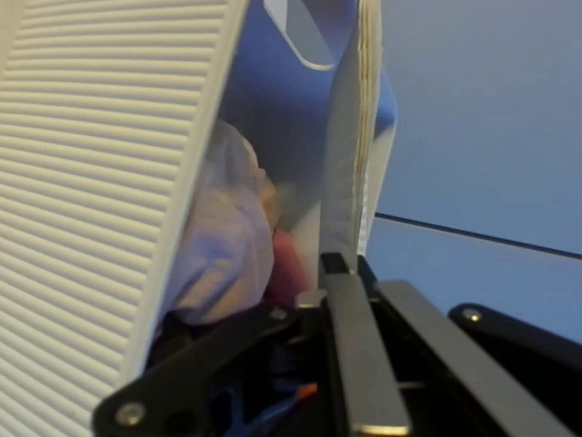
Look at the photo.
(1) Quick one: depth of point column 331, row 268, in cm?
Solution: 15 cm
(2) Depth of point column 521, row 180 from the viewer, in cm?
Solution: 69 cm
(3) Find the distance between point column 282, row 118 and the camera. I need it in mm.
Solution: 471 mm
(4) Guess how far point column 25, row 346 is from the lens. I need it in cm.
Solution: 19 cm
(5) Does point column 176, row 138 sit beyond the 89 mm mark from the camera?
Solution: Yes
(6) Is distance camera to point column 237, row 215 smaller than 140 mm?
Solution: No
